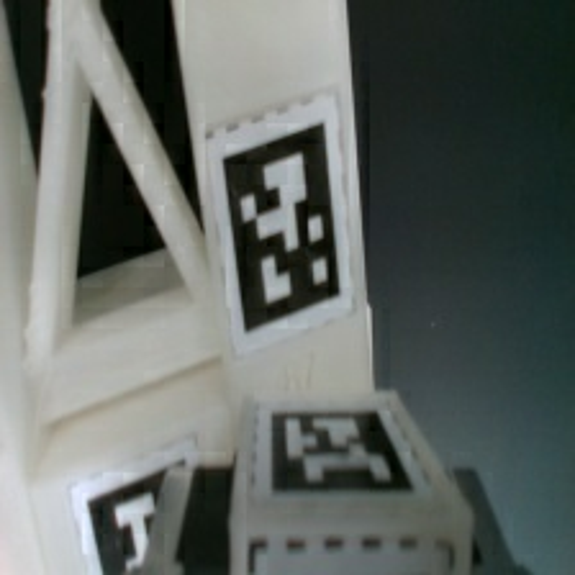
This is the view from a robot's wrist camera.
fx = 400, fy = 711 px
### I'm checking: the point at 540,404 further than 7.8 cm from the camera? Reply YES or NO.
YES

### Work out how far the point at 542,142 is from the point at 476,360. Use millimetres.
57

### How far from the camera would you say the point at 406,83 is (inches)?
6.3

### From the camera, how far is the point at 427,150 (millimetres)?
162

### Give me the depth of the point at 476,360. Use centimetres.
17.9

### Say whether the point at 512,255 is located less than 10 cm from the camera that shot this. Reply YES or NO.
NO

